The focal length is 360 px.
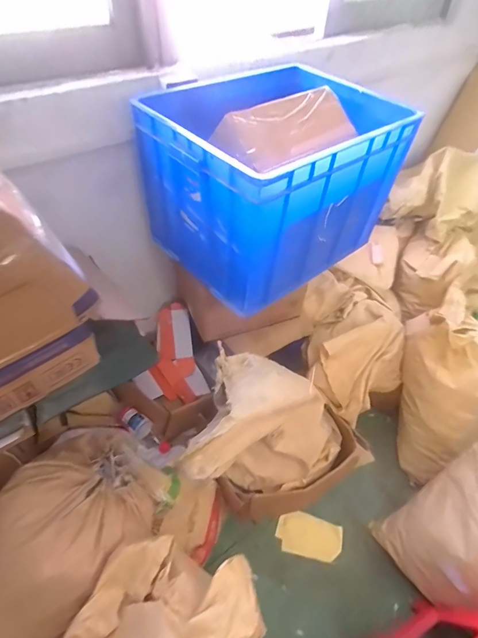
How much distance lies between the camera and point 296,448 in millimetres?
1019

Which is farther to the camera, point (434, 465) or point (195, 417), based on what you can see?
point (434, 465)

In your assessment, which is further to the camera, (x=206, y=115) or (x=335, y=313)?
(x=335, y=313)

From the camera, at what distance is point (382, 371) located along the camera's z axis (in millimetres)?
1267

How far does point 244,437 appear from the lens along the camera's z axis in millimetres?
808

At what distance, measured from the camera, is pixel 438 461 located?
128.7 cm

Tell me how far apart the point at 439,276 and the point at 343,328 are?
492 millimetres

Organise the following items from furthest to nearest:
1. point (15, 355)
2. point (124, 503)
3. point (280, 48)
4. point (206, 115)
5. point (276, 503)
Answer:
point (276, 503) → point (280, 48) → point (206, 115) → point (124, 503) → point (15, 355)

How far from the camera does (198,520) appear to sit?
1022mm

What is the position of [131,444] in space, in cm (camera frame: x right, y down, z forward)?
(-30.1, 35.3, 102.4)

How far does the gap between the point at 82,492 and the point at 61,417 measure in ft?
1.277

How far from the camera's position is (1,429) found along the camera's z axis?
0.674 meters

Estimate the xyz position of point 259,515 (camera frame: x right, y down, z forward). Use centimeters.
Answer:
(7.2, 67.7, 125.3)

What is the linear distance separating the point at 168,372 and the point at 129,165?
68.7 cm

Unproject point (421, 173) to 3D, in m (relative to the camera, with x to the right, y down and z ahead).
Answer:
(0.732, -0.581, 1.457)

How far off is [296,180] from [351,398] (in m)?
0.782

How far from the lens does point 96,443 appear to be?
916 millimetres

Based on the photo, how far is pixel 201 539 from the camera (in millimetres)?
1010

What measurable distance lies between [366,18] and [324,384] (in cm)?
114.3

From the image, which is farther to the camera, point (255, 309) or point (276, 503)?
point (276, 503)

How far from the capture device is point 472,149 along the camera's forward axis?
157.3 cm

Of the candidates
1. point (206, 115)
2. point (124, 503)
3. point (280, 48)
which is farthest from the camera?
point (280, 48)

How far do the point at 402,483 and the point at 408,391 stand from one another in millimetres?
339
